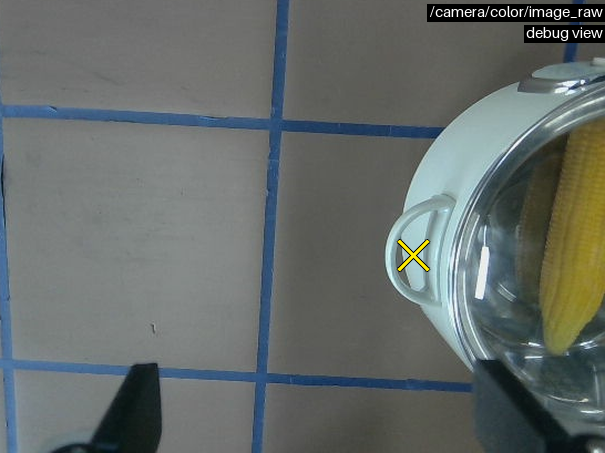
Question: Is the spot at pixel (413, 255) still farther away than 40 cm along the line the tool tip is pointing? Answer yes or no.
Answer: no

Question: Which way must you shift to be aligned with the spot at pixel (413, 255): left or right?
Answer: right

